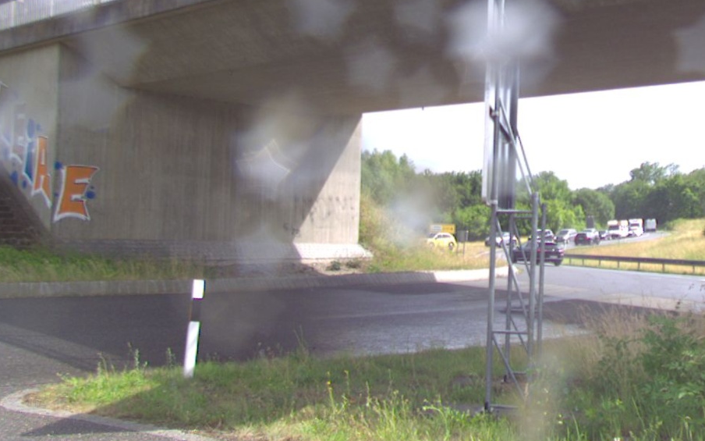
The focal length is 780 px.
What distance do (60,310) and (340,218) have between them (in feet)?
50.9

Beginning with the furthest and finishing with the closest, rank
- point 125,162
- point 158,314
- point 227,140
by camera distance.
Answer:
point 227,140, point 125,162, point 158,314

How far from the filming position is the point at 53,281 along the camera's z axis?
16.8 meters

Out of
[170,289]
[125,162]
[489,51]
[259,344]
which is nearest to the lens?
[489,51]

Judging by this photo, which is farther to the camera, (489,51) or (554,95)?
(554,95)

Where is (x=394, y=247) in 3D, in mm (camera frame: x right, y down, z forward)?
(1691, 1059, 30797)

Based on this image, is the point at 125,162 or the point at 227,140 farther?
the point at 227,140

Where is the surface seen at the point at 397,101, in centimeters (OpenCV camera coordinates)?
(142, -352, 2391)

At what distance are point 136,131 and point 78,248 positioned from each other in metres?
3.63

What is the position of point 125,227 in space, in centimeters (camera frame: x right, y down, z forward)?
(-631, 19, 2344)

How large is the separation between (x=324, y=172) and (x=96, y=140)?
834 centimetres

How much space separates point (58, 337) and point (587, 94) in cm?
1519

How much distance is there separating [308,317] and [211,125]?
12.7 m

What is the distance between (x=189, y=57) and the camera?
65.7 feet

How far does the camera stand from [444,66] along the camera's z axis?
18.2 metres

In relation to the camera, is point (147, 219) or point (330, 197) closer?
point (147, 219)

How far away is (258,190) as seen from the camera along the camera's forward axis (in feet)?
87.7

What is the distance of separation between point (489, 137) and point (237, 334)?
6.75 m

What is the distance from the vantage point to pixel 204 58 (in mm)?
19793

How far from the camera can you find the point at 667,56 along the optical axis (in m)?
16.2

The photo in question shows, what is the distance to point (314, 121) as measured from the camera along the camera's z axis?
92.7 ft

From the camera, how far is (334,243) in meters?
29.0

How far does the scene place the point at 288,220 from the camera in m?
27.6
